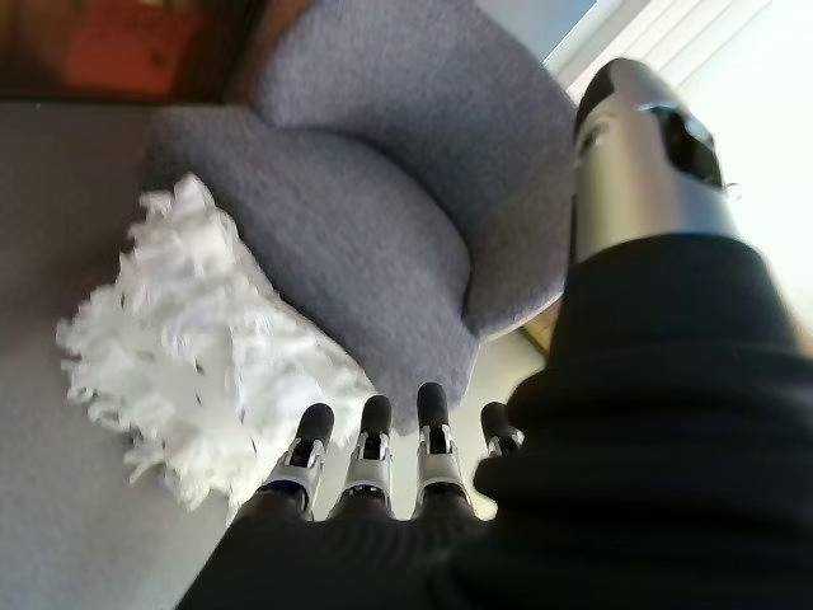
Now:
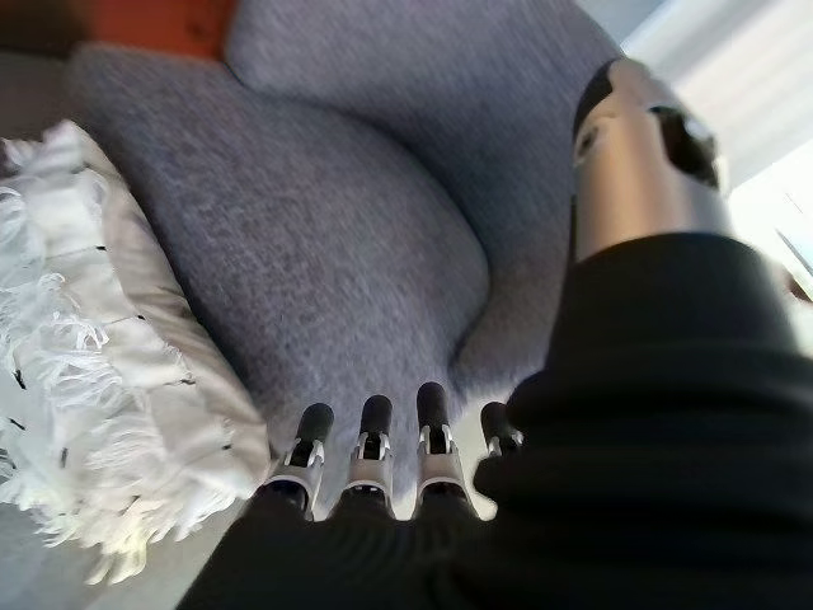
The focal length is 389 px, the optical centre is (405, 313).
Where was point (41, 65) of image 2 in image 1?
[34, 111]
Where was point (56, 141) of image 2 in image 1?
[185, 192]
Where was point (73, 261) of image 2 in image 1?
[223, 276]
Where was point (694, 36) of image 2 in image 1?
[587, 31]
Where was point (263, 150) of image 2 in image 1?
[306, 176]
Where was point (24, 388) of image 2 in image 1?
[202, 372]
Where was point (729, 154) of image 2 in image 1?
hidden
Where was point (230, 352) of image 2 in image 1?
[324, 328]
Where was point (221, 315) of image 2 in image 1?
[315, 302]
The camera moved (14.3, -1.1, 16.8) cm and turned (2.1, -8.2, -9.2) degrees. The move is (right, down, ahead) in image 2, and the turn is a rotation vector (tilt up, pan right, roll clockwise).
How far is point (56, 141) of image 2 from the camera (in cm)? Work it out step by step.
Match in image 1: (185, 192)
Lens distortion: small
Corrected for the turn = (185, 192) rotated by (-2.1, 8.2, 9.2) degrees = (274, 188)
Parallax in x = 274 − 56 = 218 px
Pixels from centre = 274 − 405 = -131 px
Depth = (focal length × move right − pixels from centre × move ahead) ÷ parallax = (389 × 14.3 − (-131) × 16.8) ÷ 218 = (5562.7 − (-2200.8)) ÷ 218 = 7763.5 ÷ 218 = 35.6 cm
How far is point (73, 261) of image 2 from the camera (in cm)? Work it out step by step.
Match in image 1: (223, 276)
Lens distortion: small
Corrected for the turn = (223, 276) rotated by (-2.1, 8.2, 9.2) degrees = (294, 269)
Parallax in x = 294 − 73 = 221 px
Pixels from centre = 294 − 405 = -111 px
Depth = (focal length × move right − pixels from centre × move ahead) ÷ parallax = (389 × 14.3 − (-111) × 16.8) ÷ 221 = (5562.7 − (-1864.8)) ÷ 221 = 7427.5 ÷ 221 = 33.6 cm
